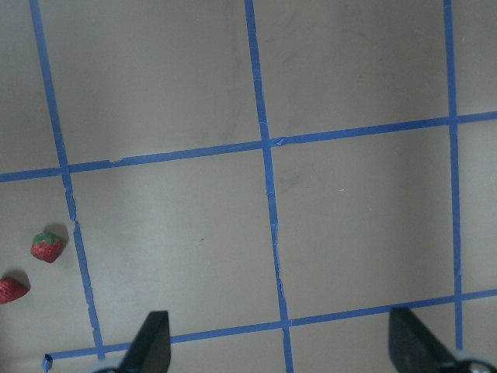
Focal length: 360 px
Prompt: Looking at this frame, should the TCP go left to align with the strawberry near (47, 248)?
Response: yes

Prompt: Please report the distance between the lens and the strawberry near (47, 248).
Response: 41 centimetres from the camera.

